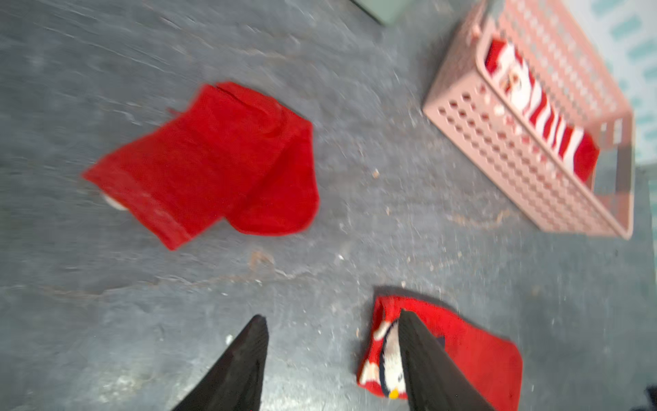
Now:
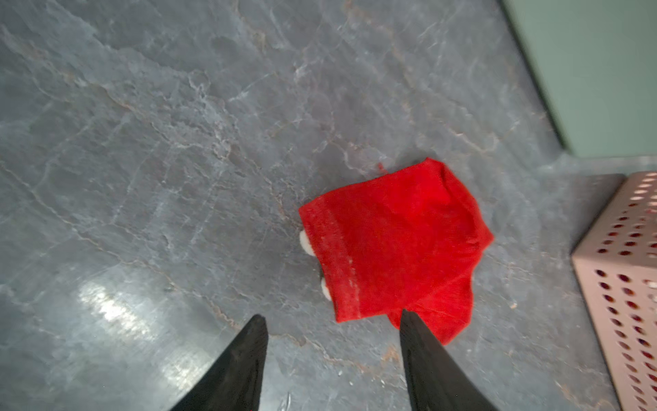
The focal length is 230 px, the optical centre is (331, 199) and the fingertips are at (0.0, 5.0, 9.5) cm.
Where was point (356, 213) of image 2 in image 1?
[143, 156]
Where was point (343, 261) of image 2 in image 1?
[140, 198]
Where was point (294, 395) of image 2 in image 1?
[167, 323]
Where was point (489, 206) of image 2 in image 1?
[313, 101]
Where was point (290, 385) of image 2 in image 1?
[160, 318]
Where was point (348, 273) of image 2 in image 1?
[150, 205]
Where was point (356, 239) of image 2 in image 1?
[148, 176]
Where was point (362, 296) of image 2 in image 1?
[178, 219]
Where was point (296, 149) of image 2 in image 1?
[68, 130]
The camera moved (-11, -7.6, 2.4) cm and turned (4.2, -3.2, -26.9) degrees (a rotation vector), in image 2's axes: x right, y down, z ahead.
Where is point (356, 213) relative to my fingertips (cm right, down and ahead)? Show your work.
In image 1: (143, 156)
Lens distortion: small
Corrected for the turn = (143, 156) rotated by (-4.2, 3.2, 26.9) degrees = (200, 102)
Shift in x = 200 − 356 = -156 px
Pixels from centre = 200 − 331 = -131 px
Depth = (focal length × move right − pixels from centre × move ahead) / shift = (230 × (-11) − (-131) × 2.4) / (-156) = (-2530 − (-314.4)) / (-156) = -2215.6 / (-156) = 14.2 cm
Right of the camera = (x − centre x) × depth / focal length = (356 − 331) × 14.2 / 230 = 1.5 cm
Down from the camera = (y − centre y) × depth / focal length = (213 − 199) × 14.2 / 230 = 0.9 cm
Offset = (right, down, depth) − fingertips = (1.5, 0.9, 14.2) − (0.0, 5.0, 9.5) = (1.5, -4.1, 4.7) cm
Between the fingers? no
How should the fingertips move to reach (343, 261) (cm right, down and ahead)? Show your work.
In image 1: (140, 198)
Lens distortion: small
Corrected for the turn = (140, 198) rotated by (-4.2, 3.2, 26.9) degrees = (178, 135)
Shift in x = 178 − 343 = -165 px
Pixels from centre = 178 − 331 = -153 px
Depth = (focal length × move right − pixels from centre × move ahead) / shift = (230 × (-11) − (-153) × 2.4) / (-165) = (-2530 − (-367.2)) / (-165) = -2162.8 / (-165) = 13.1 cm
Right of the camera ≈ 0.7 cm
Down from the camera ≈ 3.3 cm
Offset = (right, down, depth) − fingertips = (0.7, 3.3, 13.1) − (0.0, 5.0, 9.5) = (0.7, -1.7, 3.6) cm
Between the fingers? no
